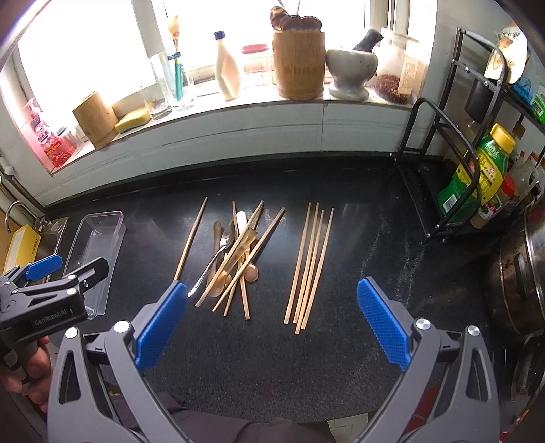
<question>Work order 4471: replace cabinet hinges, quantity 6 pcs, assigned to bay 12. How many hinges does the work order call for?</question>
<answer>6 pcs</answer>
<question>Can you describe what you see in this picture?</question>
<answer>A robot's grippers reach over a dark kitchen counter with scattered utensils, a clear plastic tray, a black rack at the right and a windowsill full of kitchen items behind.</answer>
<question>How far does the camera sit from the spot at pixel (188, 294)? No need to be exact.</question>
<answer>about 35 centimetres</answer>
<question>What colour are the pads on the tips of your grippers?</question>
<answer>Blue</answer>
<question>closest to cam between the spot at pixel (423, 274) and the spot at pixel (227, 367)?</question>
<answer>the spot at pixel (227, 367)</answer>
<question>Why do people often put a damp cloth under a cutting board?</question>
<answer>It keeps the board from sliding around while they chop.</answer>
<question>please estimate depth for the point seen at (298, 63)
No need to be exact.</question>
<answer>about 28 centimetres</answer>
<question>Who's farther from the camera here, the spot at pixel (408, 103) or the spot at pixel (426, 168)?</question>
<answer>the spot at pixel (426, 168)</answer>
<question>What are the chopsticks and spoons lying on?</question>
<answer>A black countertop</answer>
